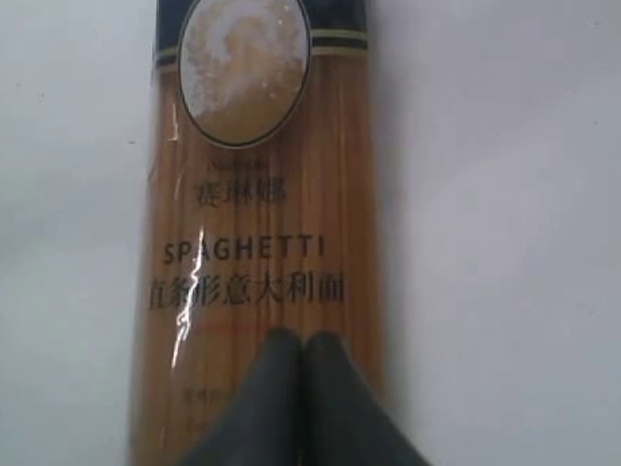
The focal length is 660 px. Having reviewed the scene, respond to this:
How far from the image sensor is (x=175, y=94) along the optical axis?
9.83 inches

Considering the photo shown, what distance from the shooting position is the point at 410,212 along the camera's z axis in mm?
244

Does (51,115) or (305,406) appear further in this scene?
(51,115)

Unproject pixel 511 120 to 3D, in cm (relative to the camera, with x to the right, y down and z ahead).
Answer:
(7.4, -4.1, 24.3)

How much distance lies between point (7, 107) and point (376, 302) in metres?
0.196

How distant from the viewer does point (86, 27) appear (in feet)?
0.995

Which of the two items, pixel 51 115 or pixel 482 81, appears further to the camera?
pixel 51 115

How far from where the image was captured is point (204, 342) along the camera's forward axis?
0.225 m

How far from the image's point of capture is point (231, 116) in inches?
9.42

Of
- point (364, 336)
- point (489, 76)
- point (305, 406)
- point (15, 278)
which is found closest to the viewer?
point (305, 406)

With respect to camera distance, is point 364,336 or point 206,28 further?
point 206,28

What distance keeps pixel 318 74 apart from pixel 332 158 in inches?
1.25

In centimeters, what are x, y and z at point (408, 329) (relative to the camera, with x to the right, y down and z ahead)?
(3.4, 3.4, 23.4)

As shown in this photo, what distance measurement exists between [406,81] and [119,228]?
130 millimetres

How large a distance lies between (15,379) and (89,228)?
6.6 centimetres

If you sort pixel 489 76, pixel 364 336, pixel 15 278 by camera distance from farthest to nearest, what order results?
pixel 15 278 > pixel 489 76 > pixel 364 336

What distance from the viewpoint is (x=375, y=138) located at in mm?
254

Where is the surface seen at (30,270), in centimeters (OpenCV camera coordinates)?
(-11.7, 1.5, 27.9)

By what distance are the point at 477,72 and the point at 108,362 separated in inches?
7.10

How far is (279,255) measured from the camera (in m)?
0.225

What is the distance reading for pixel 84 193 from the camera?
28.2 centimetres

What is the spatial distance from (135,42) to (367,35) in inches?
4.28

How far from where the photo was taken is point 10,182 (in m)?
0.293
